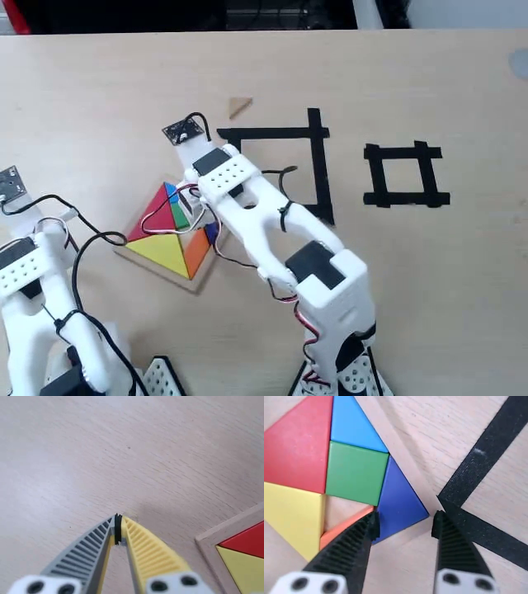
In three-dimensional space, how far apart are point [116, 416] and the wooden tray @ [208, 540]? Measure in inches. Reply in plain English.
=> The distance is about 4.7 inches.
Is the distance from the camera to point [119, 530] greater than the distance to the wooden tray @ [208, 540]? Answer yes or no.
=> No
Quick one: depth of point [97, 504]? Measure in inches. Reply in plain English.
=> The depth is 5.9 inches.
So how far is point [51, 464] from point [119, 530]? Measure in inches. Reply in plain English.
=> That's roughly 3.0 inches.
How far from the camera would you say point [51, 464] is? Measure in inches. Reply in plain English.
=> Around 5.8 inches.
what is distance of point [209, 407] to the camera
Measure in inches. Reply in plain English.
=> Depth: 5.6 inches.
